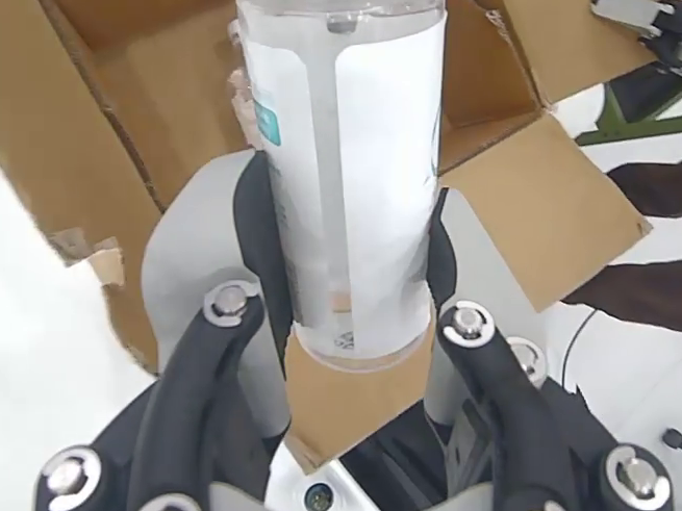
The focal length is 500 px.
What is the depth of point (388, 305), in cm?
12.2
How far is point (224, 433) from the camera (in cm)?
7.7
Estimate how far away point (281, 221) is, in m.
0.11
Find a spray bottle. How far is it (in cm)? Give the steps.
Pixel: (346, 106)
Edge pixels: (235, 3), (446, 13)
Apparent size = √((446 − 235)² + (13 − 3)²) = 211 px
True size ≈ 3.9 cm
Depth = focal length × true size ÷ apparent size = 500 × 3.9 ÷ 211 = 9.2 cm
